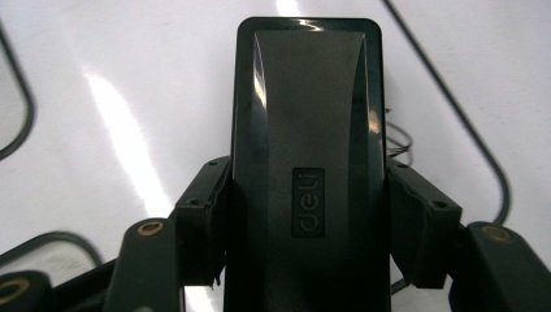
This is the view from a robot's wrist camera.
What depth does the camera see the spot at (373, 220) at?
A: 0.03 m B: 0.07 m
B

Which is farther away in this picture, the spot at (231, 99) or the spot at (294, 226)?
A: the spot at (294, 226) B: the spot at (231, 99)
B

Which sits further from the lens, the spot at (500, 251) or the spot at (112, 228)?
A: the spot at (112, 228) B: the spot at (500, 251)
A

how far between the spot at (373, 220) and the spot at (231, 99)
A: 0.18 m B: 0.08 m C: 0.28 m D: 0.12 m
B

